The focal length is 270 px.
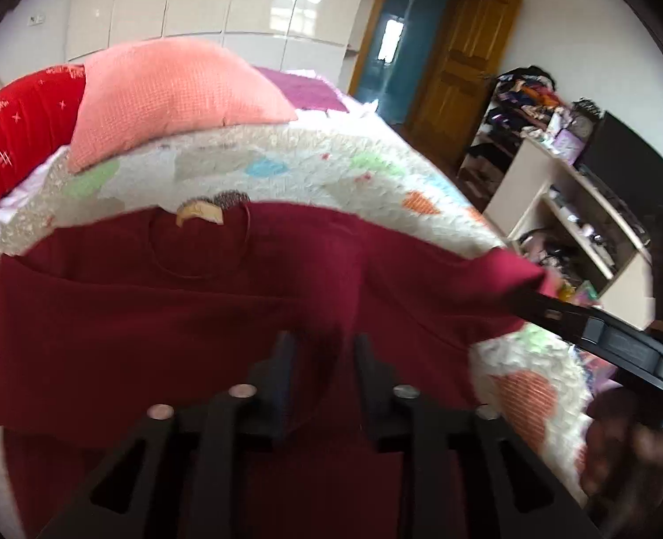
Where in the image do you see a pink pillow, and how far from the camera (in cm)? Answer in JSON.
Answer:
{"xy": [171, 93], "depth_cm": 29.7}

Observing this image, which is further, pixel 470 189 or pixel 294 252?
pixel 470 189

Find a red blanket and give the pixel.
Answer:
[16,128]

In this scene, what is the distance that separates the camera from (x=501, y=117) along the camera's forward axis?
1532 mm

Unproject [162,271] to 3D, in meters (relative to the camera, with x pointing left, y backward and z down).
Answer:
(0.134, -0.188, 0.001)

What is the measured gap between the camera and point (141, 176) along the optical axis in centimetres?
27.4

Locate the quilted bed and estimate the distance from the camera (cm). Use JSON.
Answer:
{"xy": [308, 173], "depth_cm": 35.2}

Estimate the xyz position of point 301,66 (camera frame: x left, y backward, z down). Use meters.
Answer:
(0.199, -1.548, -1.444)

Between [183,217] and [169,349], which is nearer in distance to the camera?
[169,349]

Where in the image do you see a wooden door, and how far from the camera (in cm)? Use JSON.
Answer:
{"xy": [462, 62], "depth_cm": 187.6}

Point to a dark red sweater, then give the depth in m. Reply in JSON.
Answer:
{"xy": [193, 306], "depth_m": 0.177}

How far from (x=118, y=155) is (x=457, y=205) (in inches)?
21.14

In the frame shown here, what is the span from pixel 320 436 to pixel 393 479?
54 millimetres

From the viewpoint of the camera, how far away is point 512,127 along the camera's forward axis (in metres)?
1.461

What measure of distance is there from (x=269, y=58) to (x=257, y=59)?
0.258 ft

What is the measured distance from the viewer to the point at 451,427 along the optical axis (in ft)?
0.202

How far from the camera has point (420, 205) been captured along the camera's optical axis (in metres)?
0.359

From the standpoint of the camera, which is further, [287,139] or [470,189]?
[470,189]

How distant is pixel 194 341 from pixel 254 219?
5.44 inches

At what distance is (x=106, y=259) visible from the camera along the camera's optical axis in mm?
174

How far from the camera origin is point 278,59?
1.450 meters

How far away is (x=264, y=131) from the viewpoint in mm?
429
